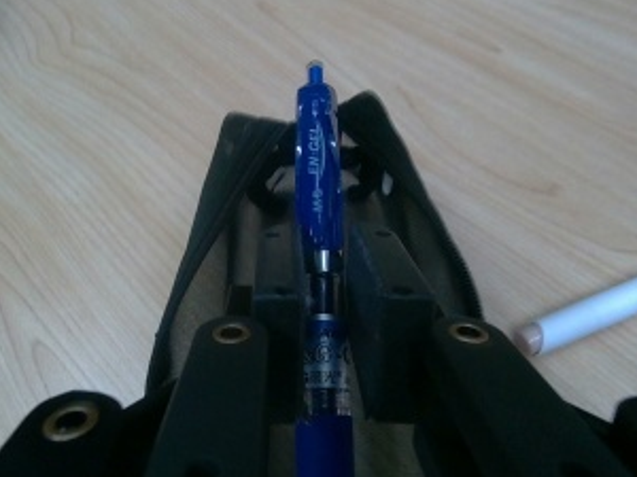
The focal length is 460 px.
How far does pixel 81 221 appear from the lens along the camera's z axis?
0.755 feet

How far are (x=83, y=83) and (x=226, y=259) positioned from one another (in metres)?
0.168

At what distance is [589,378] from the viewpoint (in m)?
0.185

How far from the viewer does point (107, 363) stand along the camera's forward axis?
0.195 meters

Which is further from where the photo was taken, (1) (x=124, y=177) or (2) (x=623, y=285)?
(1) (x=124, y=177)

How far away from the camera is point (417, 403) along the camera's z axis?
7.9cm

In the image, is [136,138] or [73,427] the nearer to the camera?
[73,427]

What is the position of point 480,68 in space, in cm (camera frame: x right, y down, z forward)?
(8.9, -9.4, 26.3)

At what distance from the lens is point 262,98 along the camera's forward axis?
0.262m

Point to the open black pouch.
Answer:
(200, 266)

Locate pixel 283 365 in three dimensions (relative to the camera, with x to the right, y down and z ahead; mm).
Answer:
(-6, 22, 78)

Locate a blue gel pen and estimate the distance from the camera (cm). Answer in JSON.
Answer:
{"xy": [317, 200], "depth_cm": 10.7}

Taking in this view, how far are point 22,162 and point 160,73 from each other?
3.82 inches

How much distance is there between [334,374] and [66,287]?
0.576ft

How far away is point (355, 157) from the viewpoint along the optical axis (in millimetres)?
204

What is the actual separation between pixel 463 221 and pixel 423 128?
5.8 centimetres

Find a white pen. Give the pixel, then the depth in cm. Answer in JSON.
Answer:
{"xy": [625, 295], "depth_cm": 18.8}

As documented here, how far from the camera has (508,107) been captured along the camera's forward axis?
0.250 metres

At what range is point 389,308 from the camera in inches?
2.98

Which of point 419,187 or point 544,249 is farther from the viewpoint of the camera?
point 544,249
